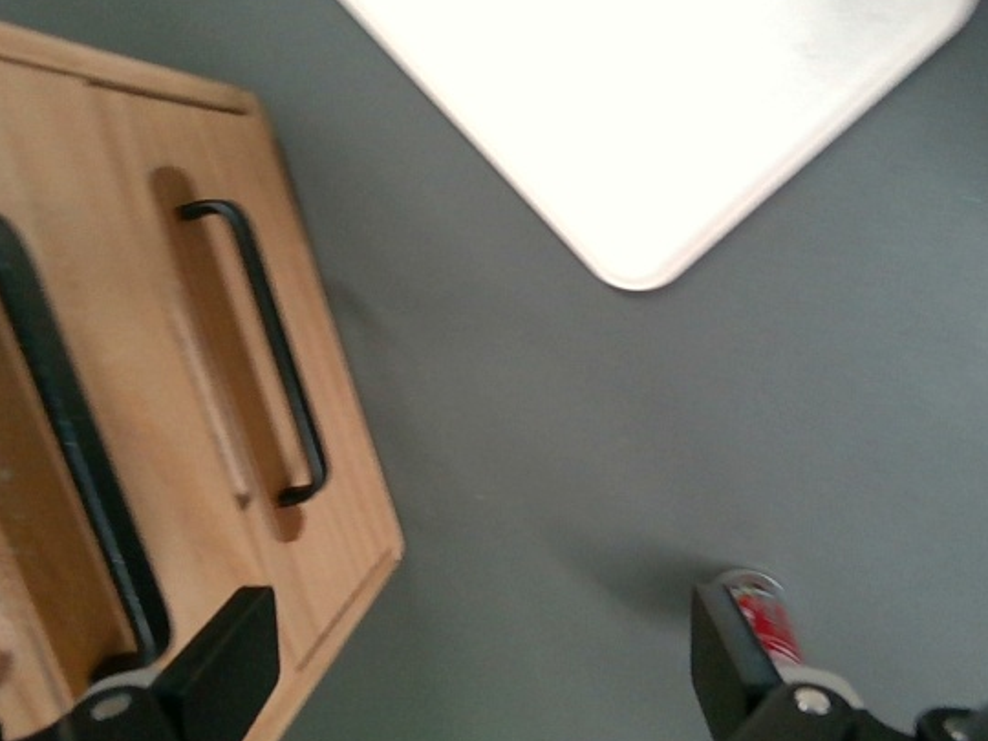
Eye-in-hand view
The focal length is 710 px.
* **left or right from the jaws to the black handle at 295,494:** left
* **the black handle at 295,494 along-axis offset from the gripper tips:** 22.5cm
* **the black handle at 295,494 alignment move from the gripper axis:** left 11.5cm / down 5.1cm
